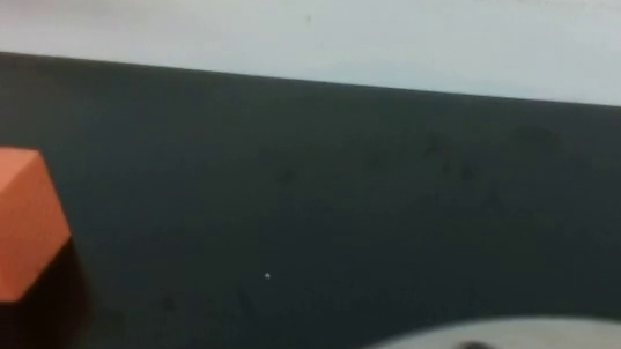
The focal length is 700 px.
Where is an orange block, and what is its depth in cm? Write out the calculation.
Pixel: (35, 230)
Edge pixels: (35, 151), (35, 281)
Size in the image = 281 - 151 = 130 px
Actual size ~ 4.3 cm
Depth = focal length * actual size / size in the image = 700 * 4.3 / 130 = 23.2 cm
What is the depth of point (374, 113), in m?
0.317
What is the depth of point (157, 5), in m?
0.366
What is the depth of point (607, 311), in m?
0.211
